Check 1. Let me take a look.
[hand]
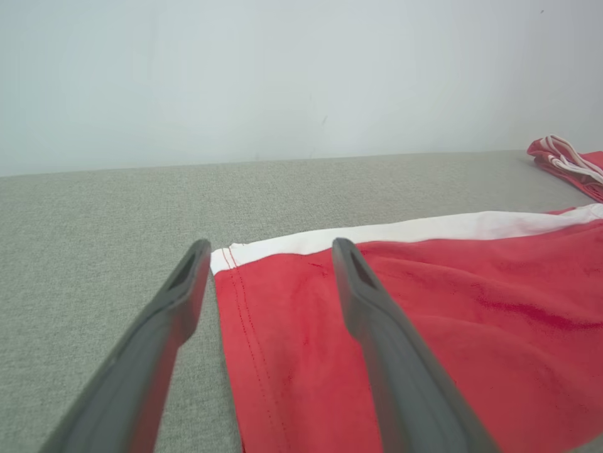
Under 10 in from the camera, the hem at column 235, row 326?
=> yes
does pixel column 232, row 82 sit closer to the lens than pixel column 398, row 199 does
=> no
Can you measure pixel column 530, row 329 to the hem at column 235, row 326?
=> Estimated: 7.7 in.
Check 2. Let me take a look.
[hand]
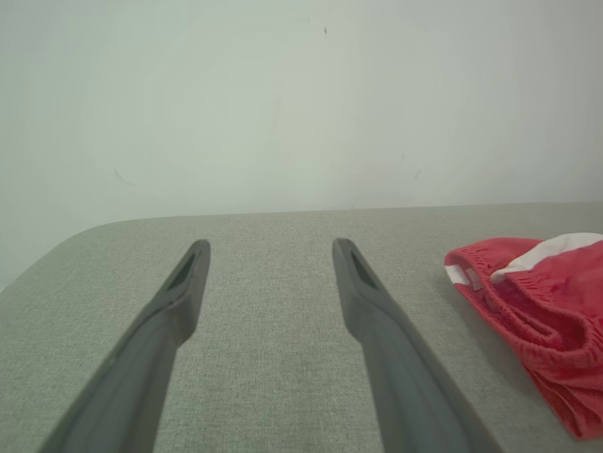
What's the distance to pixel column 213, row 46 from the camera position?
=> It's roughly 20.0 in from the lens.
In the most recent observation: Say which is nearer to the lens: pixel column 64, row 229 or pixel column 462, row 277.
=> Pixel column 462, row 277 is closer.
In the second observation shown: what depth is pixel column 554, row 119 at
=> Around 23.6 in.
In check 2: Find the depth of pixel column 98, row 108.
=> The depth is 21.1 in.
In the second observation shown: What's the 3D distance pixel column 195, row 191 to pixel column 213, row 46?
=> ~10.4 in
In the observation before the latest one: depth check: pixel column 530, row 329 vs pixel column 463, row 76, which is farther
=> Pixel column 463, row 76 is more distant.
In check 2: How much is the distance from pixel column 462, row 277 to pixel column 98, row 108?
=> Roughly 25.1 in in a straight line.
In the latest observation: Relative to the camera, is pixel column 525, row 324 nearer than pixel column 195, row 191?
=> yes
